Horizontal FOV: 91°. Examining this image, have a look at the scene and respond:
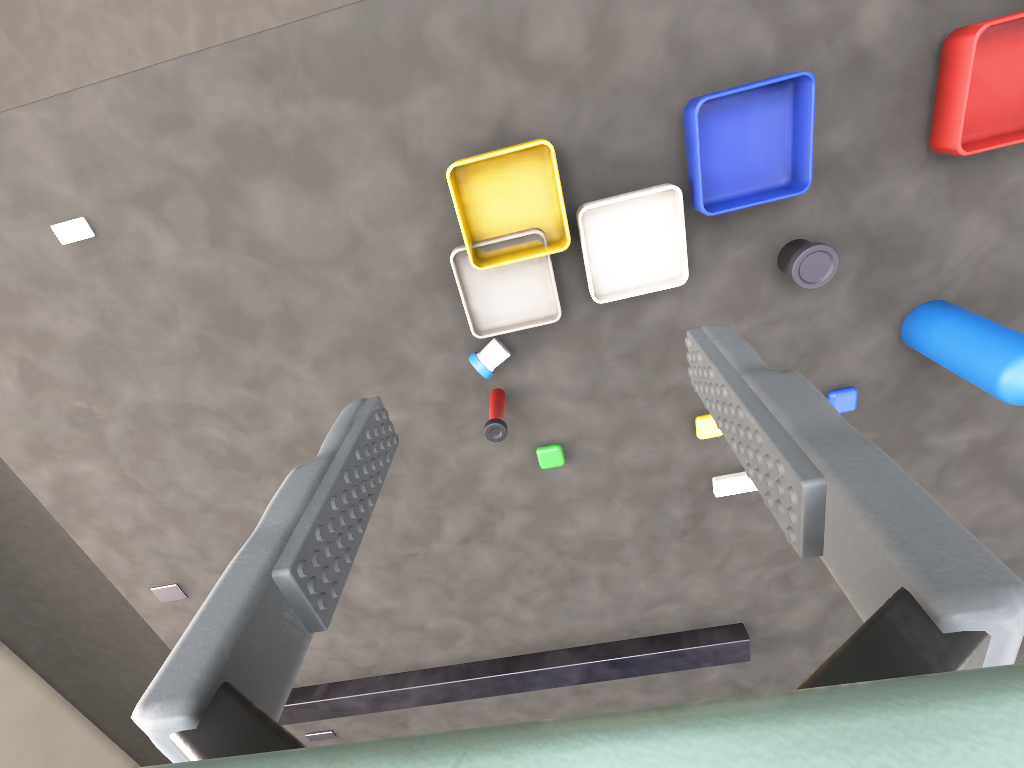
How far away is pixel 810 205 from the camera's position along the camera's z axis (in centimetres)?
45.5

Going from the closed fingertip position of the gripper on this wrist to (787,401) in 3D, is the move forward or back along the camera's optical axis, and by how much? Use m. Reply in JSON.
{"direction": "back", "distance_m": 0.046}

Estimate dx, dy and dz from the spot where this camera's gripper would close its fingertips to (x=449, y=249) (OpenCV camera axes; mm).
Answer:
(-65, -128, 341)

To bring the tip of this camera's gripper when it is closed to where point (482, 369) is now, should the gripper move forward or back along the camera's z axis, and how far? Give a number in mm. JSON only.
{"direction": "forward", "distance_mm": 365}

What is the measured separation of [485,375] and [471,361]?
0.065 feet

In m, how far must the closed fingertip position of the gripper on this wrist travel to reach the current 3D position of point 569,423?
0.438

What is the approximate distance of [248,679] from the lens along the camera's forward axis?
7.5 centimetres

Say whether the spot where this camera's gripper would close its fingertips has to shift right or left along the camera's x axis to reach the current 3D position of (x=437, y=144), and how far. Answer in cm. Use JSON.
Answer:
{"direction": "left", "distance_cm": 7.0}

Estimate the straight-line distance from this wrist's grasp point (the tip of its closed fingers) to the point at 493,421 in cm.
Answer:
34.8

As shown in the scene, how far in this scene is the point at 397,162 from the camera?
1.443 feet

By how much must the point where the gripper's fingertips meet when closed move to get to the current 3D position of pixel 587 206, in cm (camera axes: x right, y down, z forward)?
(5.9, -15.4, 30.0)

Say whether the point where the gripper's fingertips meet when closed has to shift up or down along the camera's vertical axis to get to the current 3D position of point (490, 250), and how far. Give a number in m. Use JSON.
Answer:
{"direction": "up", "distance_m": 0.126}

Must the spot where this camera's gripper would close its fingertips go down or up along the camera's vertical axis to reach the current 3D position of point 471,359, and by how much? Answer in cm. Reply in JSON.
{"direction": "up", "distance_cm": 2.6}

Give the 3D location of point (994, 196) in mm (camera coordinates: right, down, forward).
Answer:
(431, -168, 451)

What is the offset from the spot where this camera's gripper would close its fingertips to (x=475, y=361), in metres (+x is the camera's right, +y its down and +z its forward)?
(-0.042, -0.024, 0.366)

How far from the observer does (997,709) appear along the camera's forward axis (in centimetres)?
3.2

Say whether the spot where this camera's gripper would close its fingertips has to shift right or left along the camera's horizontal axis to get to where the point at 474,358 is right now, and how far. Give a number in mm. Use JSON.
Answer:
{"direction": "left", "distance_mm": 43}

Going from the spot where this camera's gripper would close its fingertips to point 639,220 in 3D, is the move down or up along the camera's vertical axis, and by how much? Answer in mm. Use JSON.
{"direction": "up", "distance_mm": 150}
